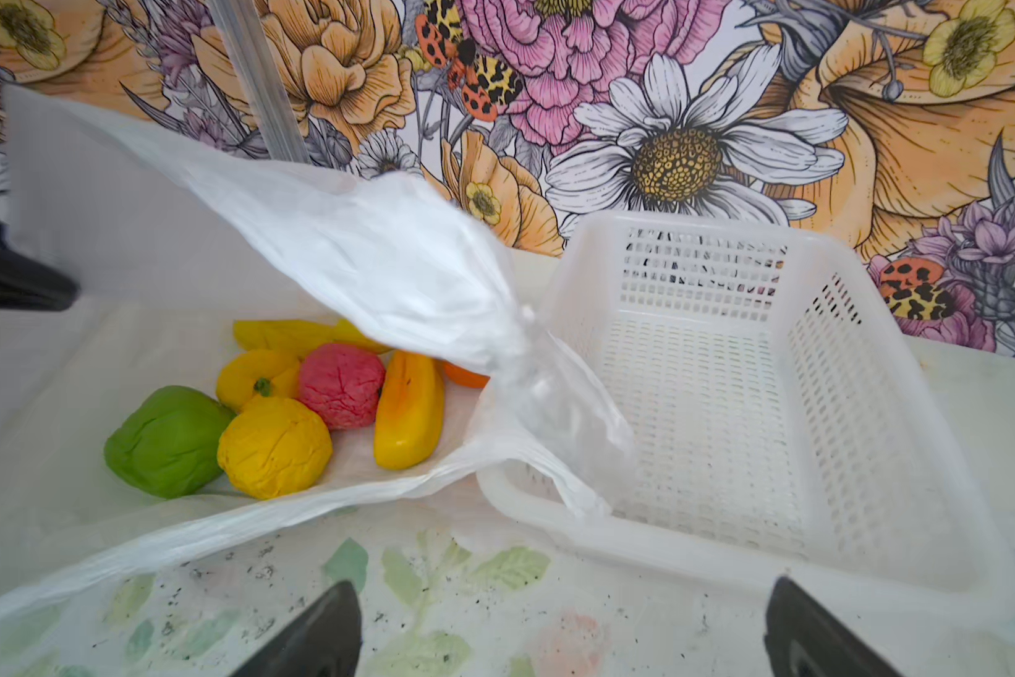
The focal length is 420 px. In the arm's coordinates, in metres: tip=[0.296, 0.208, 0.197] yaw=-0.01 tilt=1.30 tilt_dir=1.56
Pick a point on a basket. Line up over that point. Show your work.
Basket: at (881, 370)
Spot straight below the gripper: below the picture
Offset right in the picture ≈ 0.226 m
Offset up in the picture ≈ 0.176 m
Picture right, in the arm's axes = (cos(yaw), sin(yaw)) = (cos(-0.01), sin(-0.01)) = (1.000, -0.010)
Picture up, in the arm's axes = (-sin(yaw), cos(yaw)) = (0.010, 1.000)
Move = offset right × picture right + offset up × picture up = 0.226 × (1.000, -0.010) + 0.176 × (0.010, 1.000) = (0.228, 0.174) m
Goal = tip + move = (0.296, 0.208) + (0.228, 0.174) = (0.524, 0.382) m
Length of the move = √(0.228² + 0.174²) = 0.287 m
Lined up before the move (within 0.02 m)? 0.287 ≥ 0.02, so no
